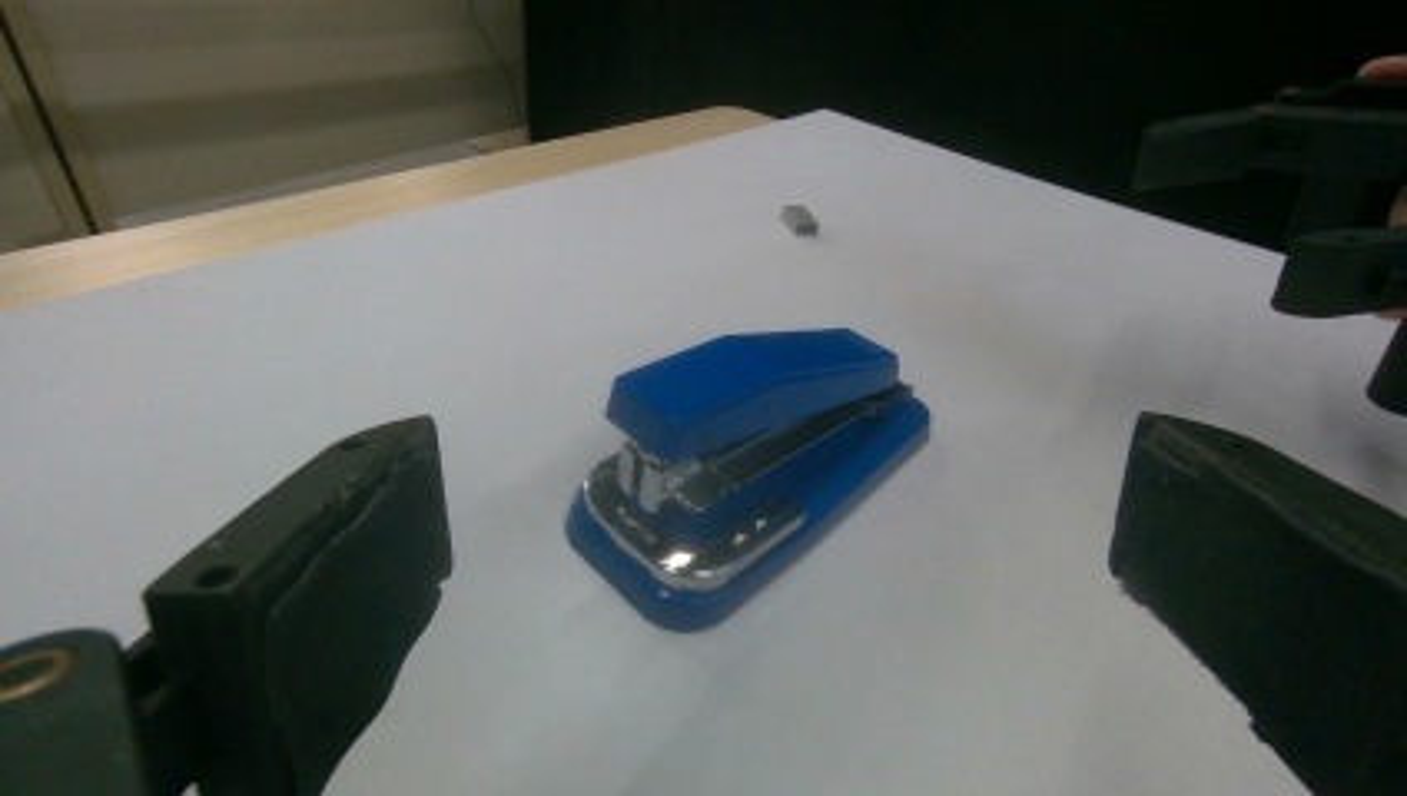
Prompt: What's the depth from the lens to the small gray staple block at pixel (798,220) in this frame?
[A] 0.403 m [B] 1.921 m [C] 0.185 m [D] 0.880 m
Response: [A] 0.403 m

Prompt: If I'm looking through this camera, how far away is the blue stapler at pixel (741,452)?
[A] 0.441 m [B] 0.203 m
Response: [B] 0.203 m

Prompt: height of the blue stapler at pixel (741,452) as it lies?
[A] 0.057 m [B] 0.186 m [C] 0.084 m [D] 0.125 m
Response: [A] 0.057 m

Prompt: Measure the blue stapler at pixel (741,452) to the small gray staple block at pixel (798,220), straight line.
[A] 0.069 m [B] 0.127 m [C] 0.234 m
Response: [C] 0.234 m

